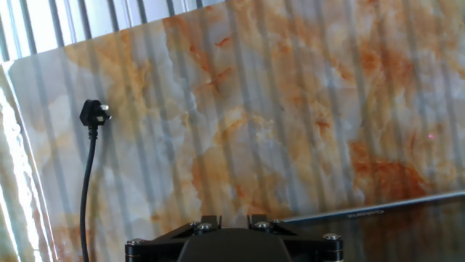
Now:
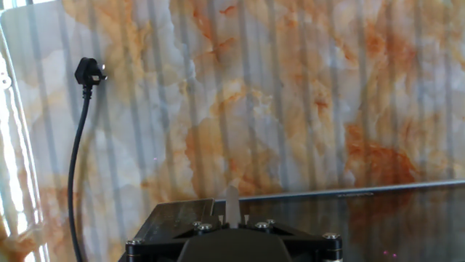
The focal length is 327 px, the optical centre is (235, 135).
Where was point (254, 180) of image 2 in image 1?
[263, 205]
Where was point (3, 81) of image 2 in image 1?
[13, 129]
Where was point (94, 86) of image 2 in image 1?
[99, 126]
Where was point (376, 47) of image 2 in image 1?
[372, 64]
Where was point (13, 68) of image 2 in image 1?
[21, 116]
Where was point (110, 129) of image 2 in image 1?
[118, 167]
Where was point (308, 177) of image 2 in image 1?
[317, 198]
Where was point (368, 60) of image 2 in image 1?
[365, 77]
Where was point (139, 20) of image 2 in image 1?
[138, 59]
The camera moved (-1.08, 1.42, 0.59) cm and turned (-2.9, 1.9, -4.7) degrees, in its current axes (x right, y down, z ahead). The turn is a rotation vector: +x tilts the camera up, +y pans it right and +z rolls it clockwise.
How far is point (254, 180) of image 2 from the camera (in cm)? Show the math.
Same point in image 1: (263, 205)
Lens distortion: small
Corrected for the turn = (263, 205) rotated by (2.9, -1.9, 4.7) degrees = (247, 189)
Parallax in y = 189 - 180 = 9 px, too small to triangulate
Estimated depth ~ 47.3 cm
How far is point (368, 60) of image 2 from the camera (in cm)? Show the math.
Same point in image 1: (365, 77)
Lens distortion: small
Corrected for the turn = (365, 77) rotated by (2.9, -1.9, 4.7) degrees = (359, 71)
Parallax in y = 71 - 60 = 11 px
Pixels from centre = 71 - 135 = -64 px
Depth = (focal length * move down - pixels from centre * move ahead) / parallax = (327 * 1.42 - (-64) * 0.59) / 11 = (464.34 - (-37.76)) / 11 = 502.1 / 11 = 45.6 cm
